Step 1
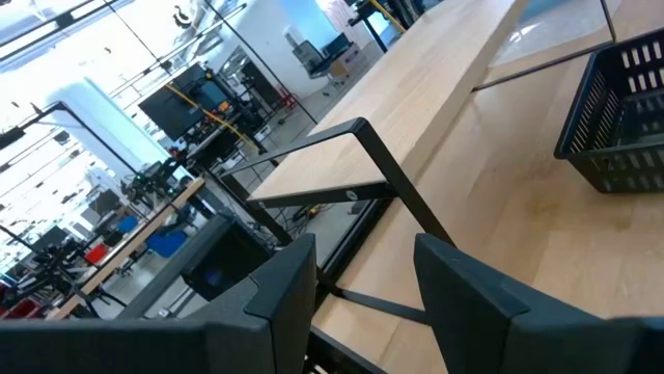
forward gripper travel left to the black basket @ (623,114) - 21.7 centimetres
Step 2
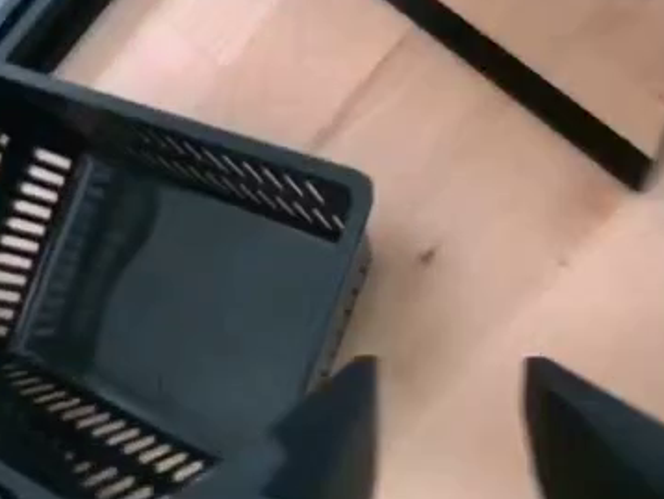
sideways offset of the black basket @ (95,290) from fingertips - Left by 12.6 centimetres
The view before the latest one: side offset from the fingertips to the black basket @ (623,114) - Right by 25.5 centimetres
